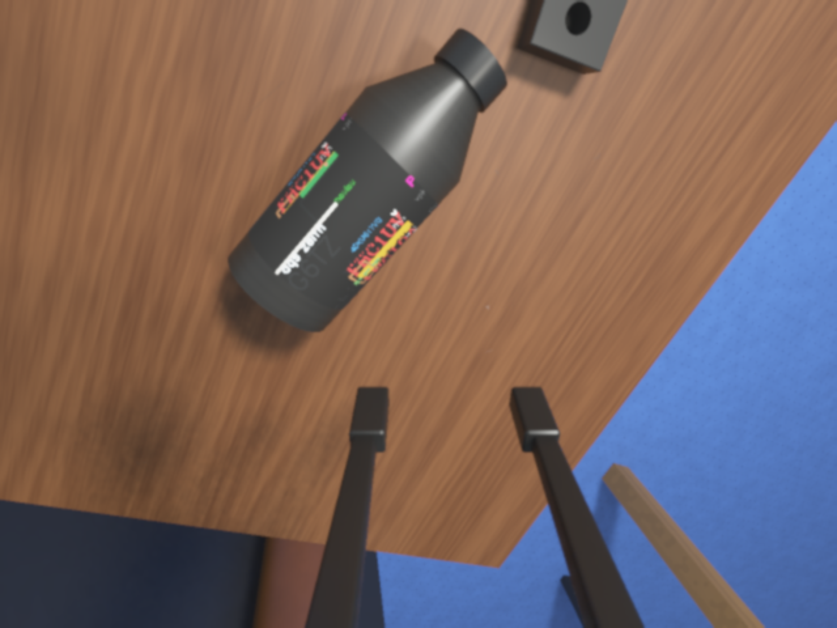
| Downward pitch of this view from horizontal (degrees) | 62 |
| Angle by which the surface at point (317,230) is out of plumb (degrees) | 71 |
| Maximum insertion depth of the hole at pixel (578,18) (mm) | 14 |
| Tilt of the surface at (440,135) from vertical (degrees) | 61 |
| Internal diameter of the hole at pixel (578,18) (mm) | 13 |
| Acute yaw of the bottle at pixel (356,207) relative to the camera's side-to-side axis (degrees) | 46 |
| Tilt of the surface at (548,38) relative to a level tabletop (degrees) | 0 |
